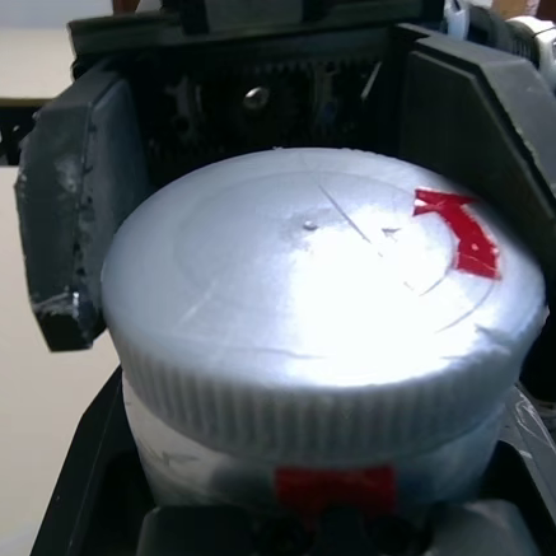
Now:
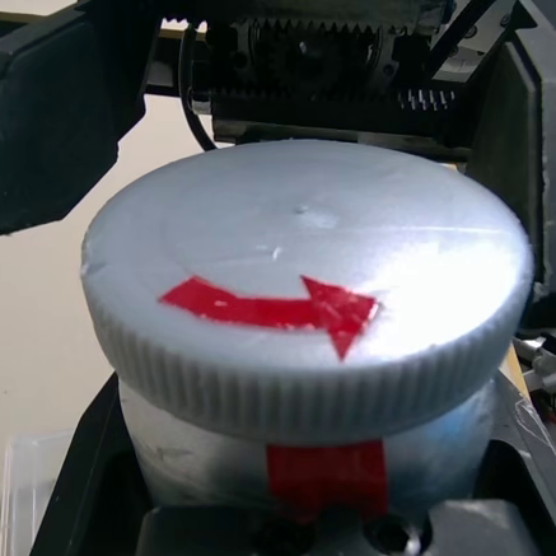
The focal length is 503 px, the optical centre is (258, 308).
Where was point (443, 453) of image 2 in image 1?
on the gripper
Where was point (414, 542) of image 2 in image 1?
on the gripper
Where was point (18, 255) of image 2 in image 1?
out of view
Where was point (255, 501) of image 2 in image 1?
on the gripper
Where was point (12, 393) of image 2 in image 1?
out of view
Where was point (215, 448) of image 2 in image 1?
on the gripper
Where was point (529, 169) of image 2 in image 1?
on the gripper
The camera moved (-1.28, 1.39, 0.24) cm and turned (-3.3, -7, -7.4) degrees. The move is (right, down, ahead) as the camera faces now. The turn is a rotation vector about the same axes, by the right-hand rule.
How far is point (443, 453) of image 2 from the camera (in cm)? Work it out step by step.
Match in image 1: it moves with the camera, so can't triangulate
Depth ≈ 6.7 cm
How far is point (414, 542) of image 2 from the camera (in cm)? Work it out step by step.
Match in image 1: it moves with the camera, so can't triangulate
Depth ≈ 6.0 cm
